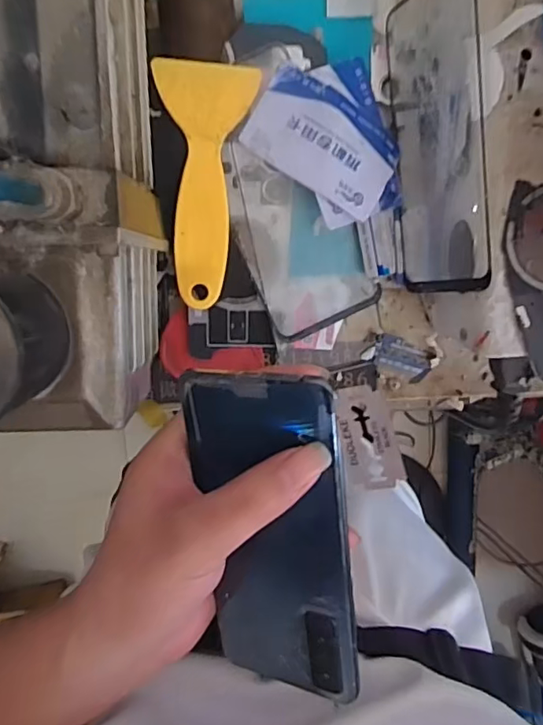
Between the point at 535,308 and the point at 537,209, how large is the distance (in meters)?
0.050

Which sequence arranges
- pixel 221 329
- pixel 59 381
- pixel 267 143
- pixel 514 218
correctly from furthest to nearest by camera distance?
pixel 221 329
pixel 267 143
pixel 514 218
pixel 59 381

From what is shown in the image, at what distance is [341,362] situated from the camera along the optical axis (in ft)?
1.211

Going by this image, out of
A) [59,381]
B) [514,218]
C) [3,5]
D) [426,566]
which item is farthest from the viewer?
[426,566]

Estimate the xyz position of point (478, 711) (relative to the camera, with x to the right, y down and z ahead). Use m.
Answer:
(0.109, 0.183, 0.292)

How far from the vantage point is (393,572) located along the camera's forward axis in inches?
14.80

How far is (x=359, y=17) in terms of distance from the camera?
0.321 metres

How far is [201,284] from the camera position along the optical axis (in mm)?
332

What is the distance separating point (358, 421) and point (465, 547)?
134.7 cm

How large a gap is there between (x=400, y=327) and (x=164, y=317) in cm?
15.6

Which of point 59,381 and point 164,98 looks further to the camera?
point 164,98

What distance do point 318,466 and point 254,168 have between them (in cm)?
19.3

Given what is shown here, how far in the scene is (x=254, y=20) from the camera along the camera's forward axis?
1.059 feet

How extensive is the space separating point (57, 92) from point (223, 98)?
120 mm

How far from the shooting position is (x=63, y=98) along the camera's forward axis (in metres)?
0.212

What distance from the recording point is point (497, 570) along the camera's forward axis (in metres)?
1.593

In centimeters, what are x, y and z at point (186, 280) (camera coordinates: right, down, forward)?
(-5.1, -4.8, 33.0)

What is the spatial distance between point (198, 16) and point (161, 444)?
0.230 m

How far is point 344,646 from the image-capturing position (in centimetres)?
24.8

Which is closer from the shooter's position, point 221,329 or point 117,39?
point 117,39

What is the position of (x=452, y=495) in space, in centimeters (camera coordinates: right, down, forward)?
(45.9, 33.7, 141.5)

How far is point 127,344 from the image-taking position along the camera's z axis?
24.5 centimetres

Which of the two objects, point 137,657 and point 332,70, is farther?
point 332,70
